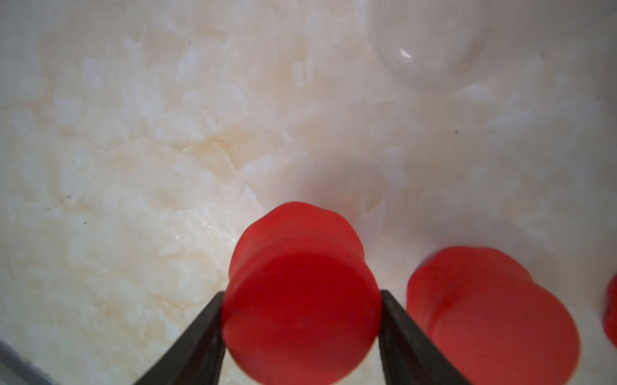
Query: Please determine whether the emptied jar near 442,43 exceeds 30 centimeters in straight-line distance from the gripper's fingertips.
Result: No.
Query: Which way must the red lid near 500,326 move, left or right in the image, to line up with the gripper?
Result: Left.
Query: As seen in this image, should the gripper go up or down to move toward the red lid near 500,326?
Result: Down.
